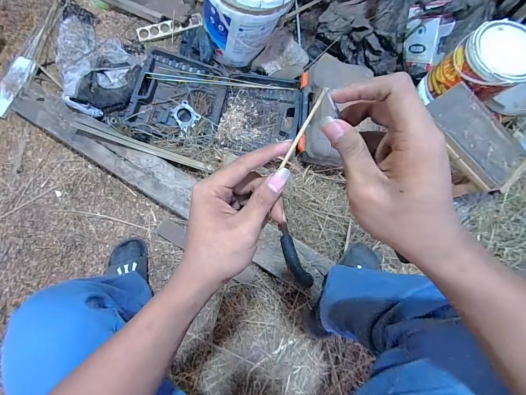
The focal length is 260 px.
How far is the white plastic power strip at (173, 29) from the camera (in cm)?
108.8
